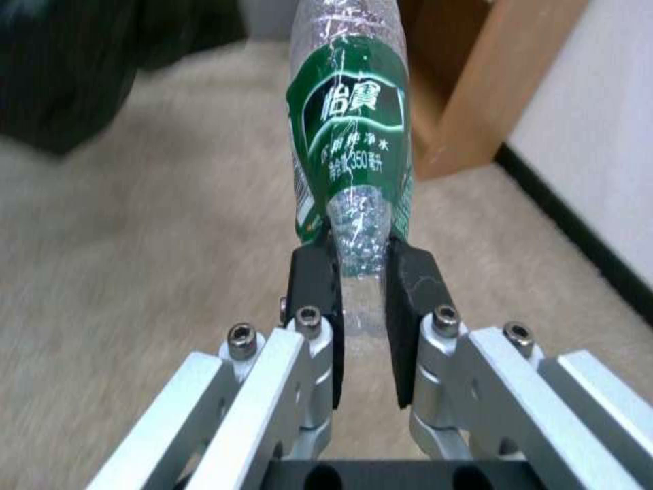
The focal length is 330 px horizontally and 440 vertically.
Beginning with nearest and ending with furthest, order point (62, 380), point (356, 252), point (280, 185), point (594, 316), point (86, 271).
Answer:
point (356, 252) → point (62, 380) → point (86, 271) → point (280, 185) → point (594, 316)

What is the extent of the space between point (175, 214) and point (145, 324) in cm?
13.3

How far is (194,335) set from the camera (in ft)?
1.206

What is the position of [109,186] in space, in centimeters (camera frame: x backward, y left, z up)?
(-43.9, 28.9, 6.1)

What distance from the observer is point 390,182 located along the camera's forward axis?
0.125 metres

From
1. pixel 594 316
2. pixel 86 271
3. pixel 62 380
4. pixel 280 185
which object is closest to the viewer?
pixel 62 380

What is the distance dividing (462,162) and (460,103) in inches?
6.54

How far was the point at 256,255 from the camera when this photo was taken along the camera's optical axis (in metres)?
0.456

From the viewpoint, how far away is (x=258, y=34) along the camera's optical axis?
0.799m

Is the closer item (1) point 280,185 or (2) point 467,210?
(1) point 280,185

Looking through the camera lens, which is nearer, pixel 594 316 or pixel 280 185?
pixel 280 185

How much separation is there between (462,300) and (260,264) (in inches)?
12.99

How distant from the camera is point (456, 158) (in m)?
0.732

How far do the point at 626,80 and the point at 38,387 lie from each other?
3.213ft

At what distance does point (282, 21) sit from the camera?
0.821 meters

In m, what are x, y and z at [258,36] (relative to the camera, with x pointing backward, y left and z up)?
(-0.803, 0.166, 0.385)

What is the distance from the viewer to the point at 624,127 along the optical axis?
0.661 metres

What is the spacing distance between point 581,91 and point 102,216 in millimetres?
907

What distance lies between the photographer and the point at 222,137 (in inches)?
22.32

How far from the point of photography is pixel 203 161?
0.519 meters

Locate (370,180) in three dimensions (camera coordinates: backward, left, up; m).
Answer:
(-0.123, -0.016, 0.019)

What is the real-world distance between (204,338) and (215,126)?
31.8cm

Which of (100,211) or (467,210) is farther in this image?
(467,210)
